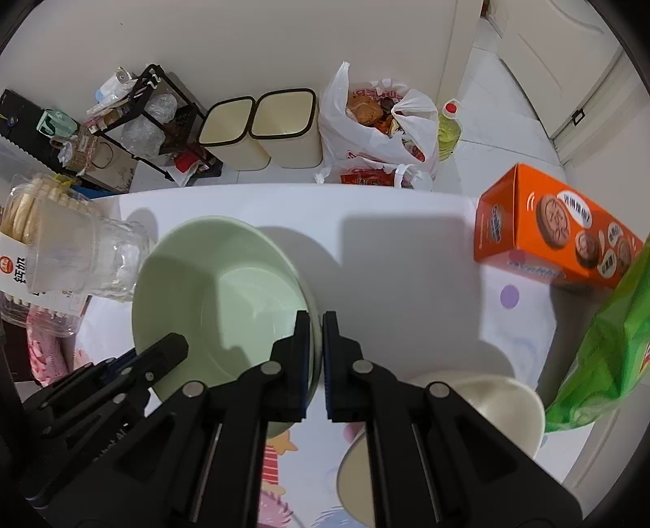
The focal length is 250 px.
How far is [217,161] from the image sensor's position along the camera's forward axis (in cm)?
100.8

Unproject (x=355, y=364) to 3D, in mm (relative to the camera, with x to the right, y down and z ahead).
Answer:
(13, 36, 76)

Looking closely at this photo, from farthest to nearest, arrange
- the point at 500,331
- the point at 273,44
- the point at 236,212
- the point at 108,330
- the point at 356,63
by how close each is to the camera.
the point at 356,63 > the point at 273,44 > the point at 108,330 > the point at 236,212 > the point at 500,331

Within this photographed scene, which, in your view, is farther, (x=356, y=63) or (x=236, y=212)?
(x=356, y=63)

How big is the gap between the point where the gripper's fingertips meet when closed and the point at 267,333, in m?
0.039

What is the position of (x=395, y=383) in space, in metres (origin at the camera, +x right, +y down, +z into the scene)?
(0.025, 0.040, 0.068)

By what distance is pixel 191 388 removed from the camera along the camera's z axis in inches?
2.46

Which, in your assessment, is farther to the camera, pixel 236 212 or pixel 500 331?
pixel 236 212

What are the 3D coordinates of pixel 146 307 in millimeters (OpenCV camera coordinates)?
(-100, 31, 123)

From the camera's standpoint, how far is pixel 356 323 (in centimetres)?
14.9

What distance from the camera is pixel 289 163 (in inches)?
35.77

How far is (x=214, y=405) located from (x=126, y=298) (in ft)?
0.661

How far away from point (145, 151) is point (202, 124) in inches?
9.97

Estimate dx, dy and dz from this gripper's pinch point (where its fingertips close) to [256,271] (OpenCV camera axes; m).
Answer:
(-0.037, -0.026, 0.025)

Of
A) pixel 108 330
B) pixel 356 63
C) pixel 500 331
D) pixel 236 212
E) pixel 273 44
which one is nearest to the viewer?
pixel 500 331

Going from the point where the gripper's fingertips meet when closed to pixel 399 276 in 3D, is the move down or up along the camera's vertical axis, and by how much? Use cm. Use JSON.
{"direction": "up", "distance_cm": 2.4}

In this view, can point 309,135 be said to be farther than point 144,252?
Yes

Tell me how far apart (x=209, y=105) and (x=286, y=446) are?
3.509 ft

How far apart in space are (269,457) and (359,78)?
873 millimetres

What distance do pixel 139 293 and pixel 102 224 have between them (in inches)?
3.45

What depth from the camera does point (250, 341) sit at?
5.93 inches

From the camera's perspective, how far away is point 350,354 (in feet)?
0.275

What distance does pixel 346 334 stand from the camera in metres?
0.149

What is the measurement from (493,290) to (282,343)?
0.135 meters

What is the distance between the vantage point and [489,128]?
80.4cm

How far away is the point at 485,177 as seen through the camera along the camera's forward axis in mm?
782

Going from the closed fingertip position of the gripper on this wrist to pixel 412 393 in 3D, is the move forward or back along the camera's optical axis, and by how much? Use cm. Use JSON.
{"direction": "back", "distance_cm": 6.2}
